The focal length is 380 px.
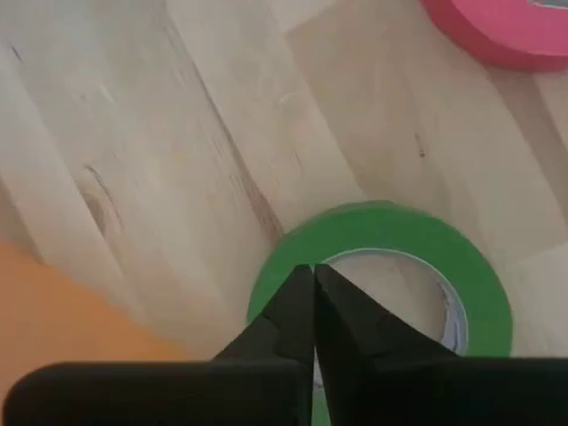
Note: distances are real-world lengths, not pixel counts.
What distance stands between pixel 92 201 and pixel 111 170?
21mm

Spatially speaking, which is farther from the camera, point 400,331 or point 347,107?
point 347,107

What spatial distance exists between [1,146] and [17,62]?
0.05 metres

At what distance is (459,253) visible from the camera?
166 millimetres

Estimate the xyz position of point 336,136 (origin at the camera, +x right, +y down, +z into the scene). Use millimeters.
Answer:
(26, -38, 190)

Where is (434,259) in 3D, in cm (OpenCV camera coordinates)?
(6.6, 2.0, 16.7)

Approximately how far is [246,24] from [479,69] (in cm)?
11.3

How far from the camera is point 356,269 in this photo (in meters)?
0.20

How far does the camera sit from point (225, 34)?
19.1 centimetres

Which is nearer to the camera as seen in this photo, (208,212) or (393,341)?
(393,341)

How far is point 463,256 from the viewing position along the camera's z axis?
16.6 centimetres

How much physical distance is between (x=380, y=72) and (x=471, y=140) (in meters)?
0.05

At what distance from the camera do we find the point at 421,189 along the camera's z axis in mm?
188

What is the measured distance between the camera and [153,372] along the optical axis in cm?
3.4

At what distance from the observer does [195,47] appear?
193mm

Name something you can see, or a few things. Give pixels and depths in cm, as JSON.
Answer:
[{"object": "green tape roll", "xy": [399, 231], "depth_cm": 16.7}]

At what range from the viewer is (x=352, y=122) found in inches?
7.42

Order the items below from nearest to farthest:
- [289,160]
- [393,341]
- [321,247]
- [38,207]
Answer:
[393,341]
[321,247]
[289,160]
[38,207]
